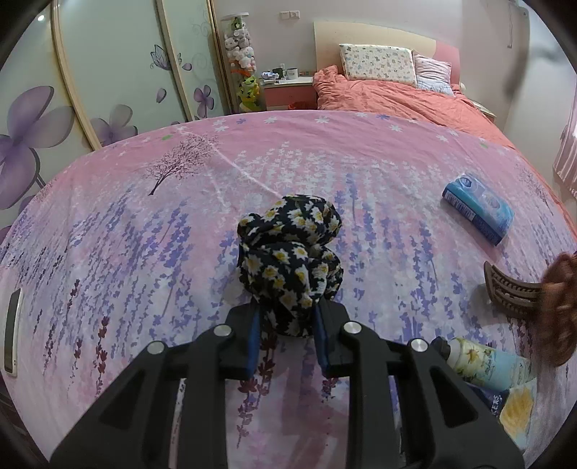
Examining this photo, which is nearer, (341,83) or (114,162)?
(114,162)

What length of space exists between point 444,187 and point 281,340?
0.693 feet

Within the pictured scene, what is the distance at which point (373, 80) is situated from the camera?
1343mm

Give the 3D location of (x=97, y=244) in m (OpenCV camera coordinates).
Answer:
(-0.208, 0.009, 0.175)

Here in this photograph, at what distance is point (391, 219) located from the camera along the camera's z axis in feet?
0.54

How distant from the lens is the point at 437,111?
103.0 centimetres

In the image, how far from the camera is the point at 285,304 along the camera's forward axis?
92 millimetres

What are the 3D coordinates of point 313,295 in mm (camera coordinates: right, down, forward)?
(12, 26, 94)

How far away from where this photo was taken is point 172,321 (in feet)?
0.41

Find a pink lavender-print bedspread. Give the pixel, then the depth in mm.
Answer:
[152,231], 177 mm

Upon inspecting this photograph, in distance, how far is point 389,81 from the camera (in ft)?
4.46

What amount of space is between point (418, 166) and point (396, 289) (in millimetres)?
158

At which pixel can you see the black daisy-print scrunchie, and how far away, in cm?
[289, 253], 9.3 cm

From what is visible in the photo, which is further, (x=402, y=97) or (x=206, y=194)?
(x=402, y=97)

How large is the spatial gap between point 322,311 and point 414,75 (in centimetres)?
215.9

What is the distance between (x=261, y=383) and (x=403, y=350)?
0.08 metres

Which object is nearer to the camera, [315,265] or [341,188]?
[315,265]

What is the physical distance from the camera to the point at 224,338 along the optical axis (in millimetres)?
70

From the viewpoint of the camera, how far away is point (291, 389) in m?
0.10
